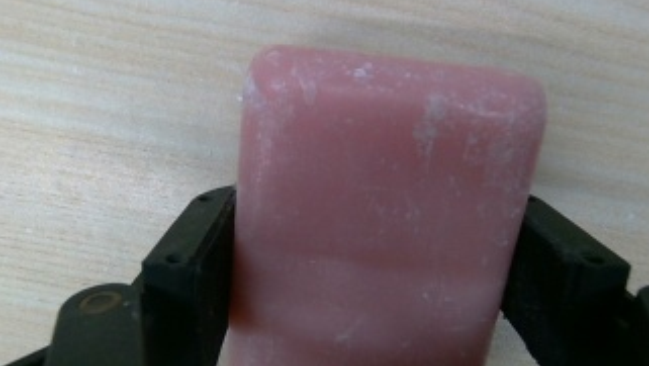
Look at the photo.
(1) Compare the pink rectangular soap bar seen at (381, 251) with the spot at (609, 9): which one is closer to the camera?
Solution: The pink rectangular soap bar seen at (381, 251).
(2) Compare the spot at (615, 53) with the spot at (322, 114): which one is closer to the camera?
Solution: The spot at (322, 114).
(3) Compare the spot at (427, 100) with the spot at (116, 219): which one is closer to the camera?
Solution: The spot at (427, 100).
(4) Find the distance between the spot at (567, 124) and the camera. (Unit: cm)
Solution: 9.9 cm.
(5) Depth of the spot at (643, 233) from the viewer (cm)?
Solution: 10.4 cm.
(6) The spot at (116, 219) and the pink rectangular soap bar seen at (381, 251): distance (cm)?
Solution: 7.8 cm.
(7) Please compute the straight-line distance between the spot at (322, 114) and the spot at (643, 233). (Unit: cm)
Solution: 8.8 cm.
